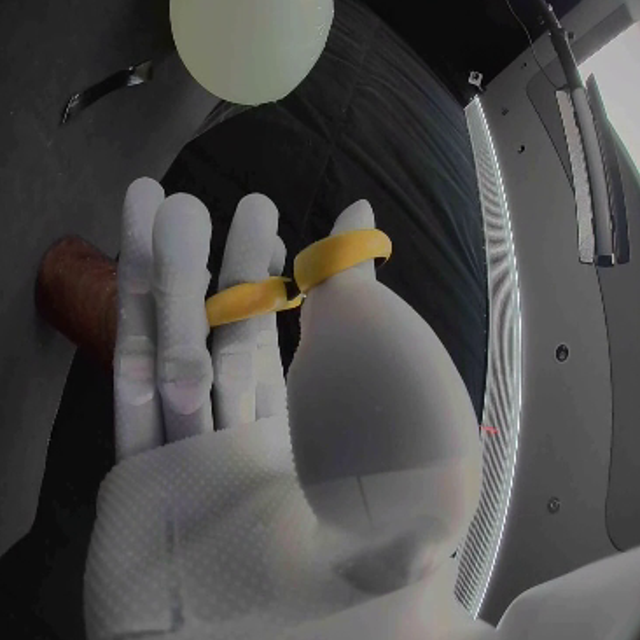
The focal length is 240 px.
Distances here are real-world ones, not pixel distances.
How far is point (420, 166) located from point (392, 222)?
1.705ft

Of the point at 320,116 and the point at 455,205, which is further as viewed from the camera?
the point at 455,205

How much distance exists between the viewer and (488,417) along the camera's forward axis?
1186 millimetres

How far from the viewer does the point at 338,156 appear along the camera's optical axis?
948 mm

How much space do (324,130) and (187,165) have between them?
0.63 meters

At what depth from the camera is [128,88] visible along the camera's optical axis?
0.14 m

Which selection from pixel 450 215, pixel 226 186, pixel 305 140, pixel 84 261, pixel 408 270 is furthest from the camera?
pixel 450 215

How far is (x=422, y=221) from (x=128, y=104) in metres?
1.33

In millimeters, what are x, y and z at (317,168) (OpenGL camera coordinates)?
(-2, 494, -884)

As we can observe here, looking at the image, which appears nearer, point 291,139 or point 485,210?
point 291,139

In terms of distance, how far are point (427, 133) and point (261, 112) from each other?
50.68 inches

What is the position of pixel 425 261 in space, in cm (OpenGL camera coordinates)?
(56.7, 24.3, -117.8)

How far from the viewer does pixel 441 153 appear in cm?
147.8

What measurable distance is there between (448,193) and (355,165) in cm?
85.3

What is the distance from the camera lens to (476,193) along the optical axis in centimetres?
168.1

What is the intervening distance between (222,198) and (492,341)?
1.64m

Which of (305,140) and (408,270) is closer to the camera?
(305,140)

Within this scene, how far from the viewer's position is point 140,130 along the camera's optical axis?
19.2 centimetres

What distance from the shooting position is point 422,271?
1.15 meters

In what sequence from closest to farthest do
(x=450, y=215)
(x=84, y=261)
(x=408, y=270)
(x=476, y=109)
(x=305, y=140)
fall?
(x=84, y=261) < (x=305, y=140) < (x=408, y=270) < (x=450, y=215) < (x=476, y=109)

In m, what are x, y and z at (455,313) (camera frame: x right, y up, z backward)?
(0.790, 0.022, -1.257)

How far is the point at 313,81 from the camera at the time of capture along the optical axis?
3.131ft

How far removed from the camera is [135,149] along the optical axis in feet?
0.66
